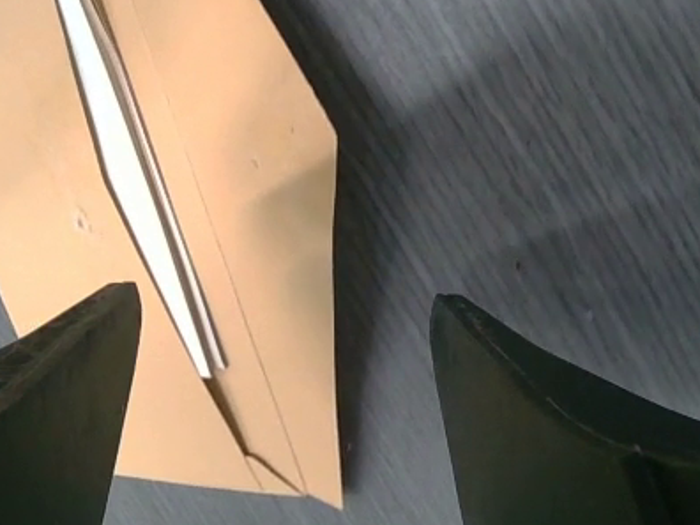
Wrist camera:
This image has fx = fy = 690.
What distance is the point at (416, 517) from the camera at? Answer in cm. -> 20.2 centimeters
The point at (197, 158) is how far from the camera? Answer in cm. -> 18.2 centimeters
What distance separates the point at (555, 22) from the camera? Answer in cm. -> 13.3 centimeters
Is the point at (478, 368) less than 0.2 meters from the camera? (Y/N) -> Y
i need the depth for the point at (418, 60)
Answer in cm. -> 14.8 centimeters
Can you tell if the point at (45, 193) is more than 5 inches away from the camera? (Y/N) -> Y
